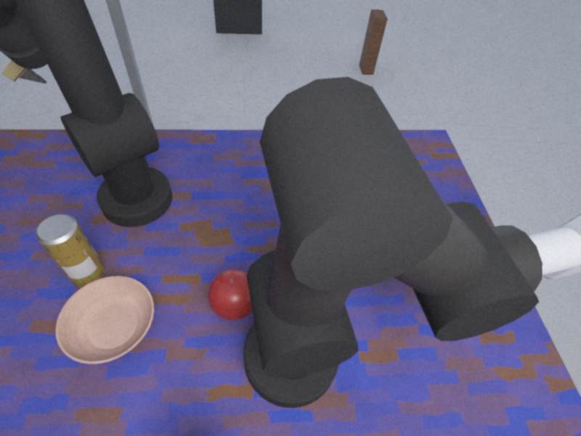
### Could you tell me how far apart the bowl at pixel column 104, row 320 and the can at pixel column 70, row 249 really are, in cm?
around 12.4 cm

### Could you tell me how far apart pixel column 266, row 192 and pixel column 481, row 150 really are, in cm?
around 192.5 cm

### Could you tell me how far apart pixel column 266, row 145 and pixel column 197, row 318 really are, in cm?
around 40.0 cm

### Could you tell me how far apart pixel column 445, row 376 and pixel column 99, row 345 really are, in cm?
around 51.6 cm

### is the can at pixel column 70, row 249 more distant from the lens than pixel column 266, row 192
no

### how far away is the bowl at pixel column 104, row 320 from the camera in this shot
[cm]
around 58.3 cm

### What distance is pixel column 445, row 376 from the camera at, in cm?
around 56.6 cm

